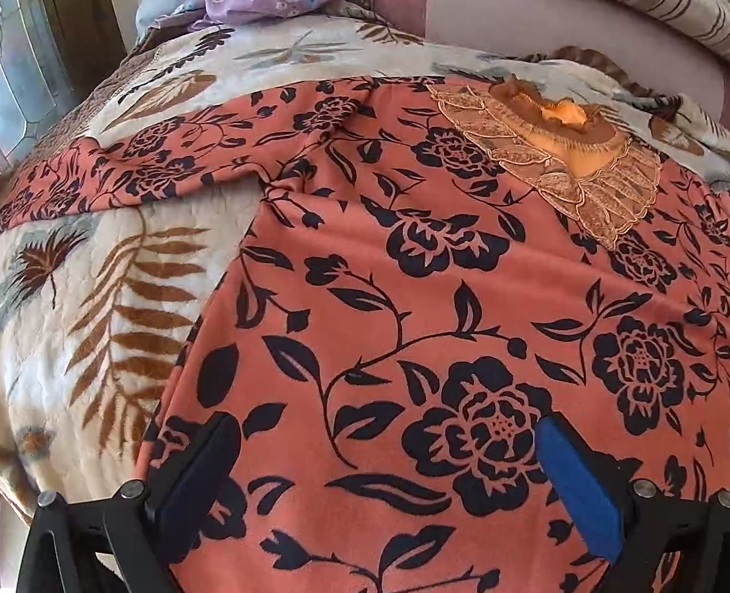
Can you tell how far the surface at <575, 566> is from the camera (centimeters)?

10.0

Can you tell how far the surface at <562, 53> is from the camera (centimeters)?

39.8

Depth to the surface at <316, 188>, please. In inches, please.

8.6

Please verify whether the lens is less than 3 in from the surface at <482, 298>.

No.

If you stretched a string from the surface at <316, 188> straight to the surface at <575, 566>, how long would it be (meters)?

0.259

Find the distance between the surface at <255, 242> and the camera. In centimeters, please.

19.5

